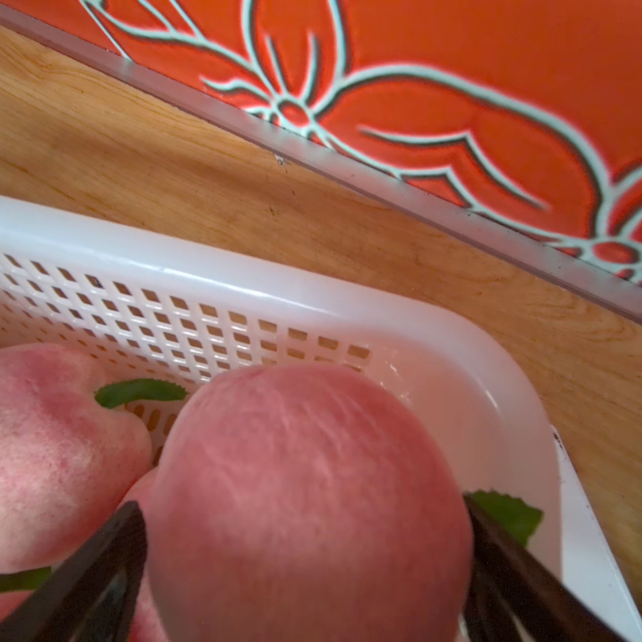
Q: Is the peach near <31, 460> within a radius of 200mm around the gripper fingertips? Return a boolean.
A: true
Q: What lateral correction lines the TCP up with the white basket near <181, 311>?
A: I'd say 4.2cm to the left.
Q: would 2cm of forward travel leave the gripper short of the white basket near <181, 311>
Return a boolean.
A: true
